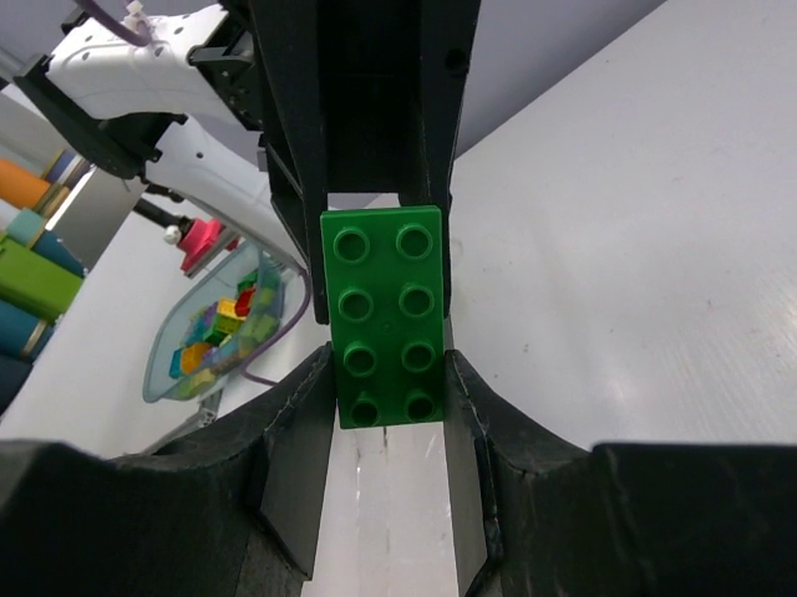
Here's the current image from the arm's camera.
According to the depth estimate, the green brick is 13cm from the camera.
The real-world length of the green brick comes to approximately 6cm.
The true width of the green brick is 3cm.
